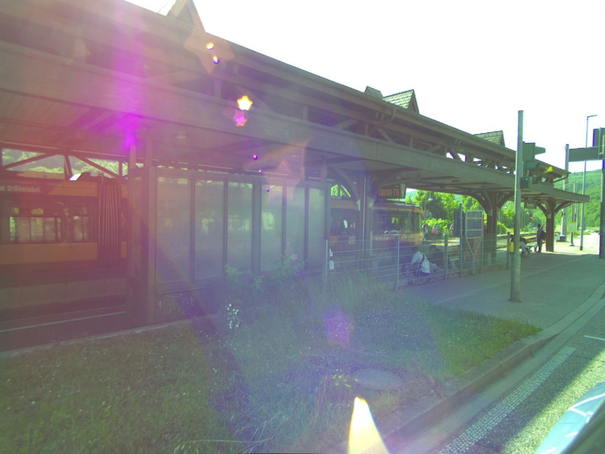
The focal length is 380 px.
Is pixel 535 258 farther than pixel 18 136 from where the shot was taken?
Yes

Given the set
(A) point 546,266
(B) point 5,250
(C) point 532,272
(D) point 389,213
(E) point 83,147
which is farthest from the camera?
(D) point 389,213

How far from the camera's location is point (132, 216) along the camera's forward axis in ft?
18.5

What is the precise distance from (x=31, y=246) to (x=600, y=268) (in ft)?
63.5

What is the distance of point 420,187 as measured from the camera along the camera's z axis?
15731 mm

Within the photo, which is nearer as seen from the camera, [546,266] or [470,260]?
[470,260]

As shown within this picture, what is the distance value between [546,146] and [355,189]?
442 centimetres

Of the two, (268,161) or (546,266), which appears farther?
(546,266)

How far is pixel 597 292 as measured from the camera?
9.05 metres

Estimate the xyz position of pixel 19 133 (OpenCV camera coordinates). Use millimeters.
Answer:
(-4832, -1535, 6099)

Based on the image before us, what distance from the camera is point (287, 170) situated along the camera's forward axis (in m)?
10.6

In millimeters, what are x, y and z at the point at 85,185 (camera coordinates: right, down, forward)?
(-7496, -1375, 12488)

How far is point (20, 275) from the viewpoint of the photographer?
10.5 m

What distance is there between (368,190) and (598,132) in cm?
1690

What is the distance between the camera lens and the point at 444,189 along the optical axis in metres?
17.3

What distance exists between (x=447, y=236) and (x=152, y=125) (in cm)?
828

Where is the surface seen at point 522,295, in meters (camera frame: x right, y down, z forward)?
(4.84, 1.45, 8.62)

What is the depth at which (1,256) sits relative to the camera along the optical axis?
35.7 ft

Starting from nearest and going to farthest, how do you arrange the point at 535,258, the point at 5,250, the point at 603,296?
the point at 603,296 < the point at 5,250 < the point at 535,258

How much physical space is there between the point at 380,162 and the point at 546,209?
2120cm

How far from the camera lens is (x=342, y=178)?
10.4 metres

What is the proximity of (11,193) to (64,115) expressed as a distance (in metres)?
8.49

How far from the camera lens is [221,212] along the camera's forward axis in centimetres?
598
